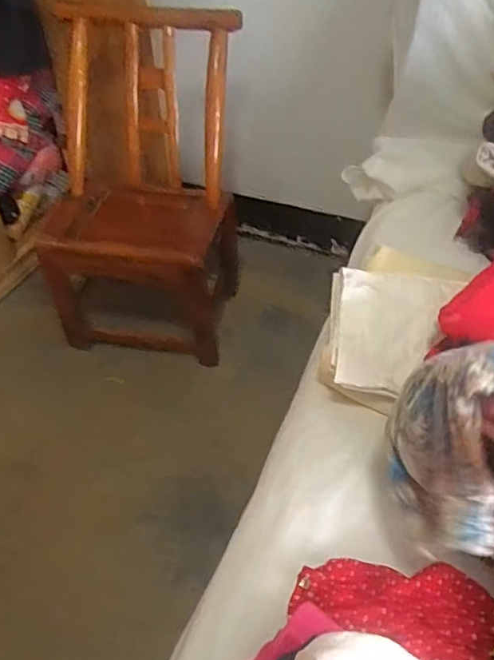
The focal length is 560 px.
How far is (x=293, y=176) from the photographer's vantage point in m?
1.744

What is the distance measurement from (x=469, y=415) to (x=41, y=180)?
1791mm

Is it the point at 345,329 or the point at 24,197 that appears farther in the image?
the point at 24,197

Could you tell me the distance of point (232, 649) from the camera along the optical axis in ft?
1.840

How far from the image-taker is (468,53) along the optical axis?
1.055 metres

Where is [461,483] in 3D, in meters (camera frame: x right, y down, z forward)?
(0.149, 0.106, 0.381)

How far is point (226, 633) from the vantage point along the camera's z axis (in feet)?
1.871

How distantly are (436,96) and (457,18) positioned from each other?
135mm

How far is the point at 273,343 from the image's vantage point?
1.587m

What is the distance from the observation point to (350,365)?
705mm

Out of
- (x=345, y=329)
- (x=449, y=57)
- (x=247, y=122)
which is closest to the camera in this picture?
(x=345, y=329)

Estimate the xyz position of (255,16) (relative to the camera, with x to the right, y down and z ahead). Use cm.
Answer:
(2.5, -84.6, 153.1)

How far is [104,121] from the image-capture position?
1685 millimetres

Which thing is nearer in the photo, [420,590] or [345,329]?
[420,590]

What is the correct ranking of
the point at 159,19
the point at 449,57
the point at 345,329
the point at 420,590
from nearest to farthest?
the point at 420,590
the point at 345,329
the point at 449,57
the point at 159,19

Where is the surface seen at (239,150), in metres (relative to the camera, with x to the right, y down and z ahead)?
(-0.023, -0.533, 1.686)

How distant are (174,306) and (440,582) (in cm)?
106.4

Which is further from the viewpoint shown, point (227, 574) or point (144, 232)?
point (144, 232)

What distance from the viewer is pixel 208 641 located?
0.569 meters

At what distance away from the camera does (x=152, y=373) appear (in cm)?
151.4

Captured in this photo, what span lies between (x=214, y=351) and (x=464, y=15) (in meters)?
0.954

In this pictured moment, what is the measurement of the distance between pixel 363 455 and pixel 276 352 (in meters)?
0.883

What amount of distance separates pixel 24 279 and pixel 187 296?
23.32 inches
